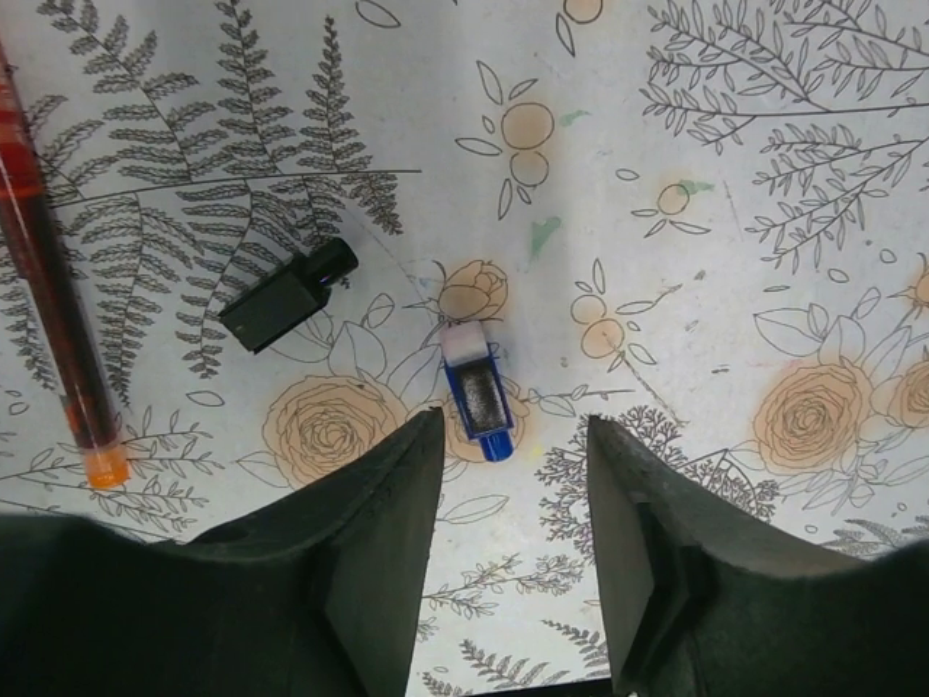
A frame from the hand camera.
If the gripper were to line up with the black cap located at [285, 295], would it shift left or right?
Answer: Left
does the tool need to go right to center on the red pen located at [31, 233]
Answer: No
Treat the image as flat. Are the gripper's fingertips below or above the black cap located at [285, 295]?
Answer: Below
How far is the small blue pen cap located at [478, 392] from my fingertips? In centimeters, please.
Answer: 1.9 cm
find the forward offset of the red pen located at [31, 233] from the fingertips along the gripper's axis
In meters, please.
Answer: 0.027 m
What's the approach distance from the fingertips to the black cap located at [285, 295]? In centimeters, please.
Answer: 2.3 cm
